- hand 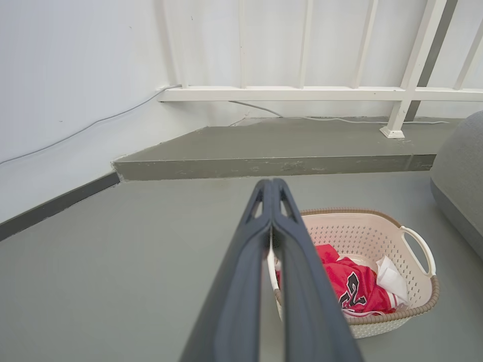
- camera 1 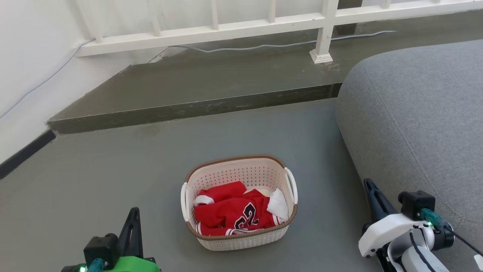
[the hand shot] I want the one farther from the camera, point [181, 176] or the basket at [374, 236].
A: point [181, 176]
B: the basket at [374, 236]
A
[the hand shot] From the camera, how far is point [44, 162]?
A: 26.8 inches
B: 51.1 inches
A
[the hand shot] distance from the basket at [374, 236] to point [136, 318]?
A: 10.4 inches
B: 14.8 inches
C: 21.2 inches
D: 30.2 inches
C
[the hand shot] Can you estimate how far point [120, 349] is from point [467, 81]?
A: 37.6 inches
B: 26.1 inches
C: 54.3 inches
C
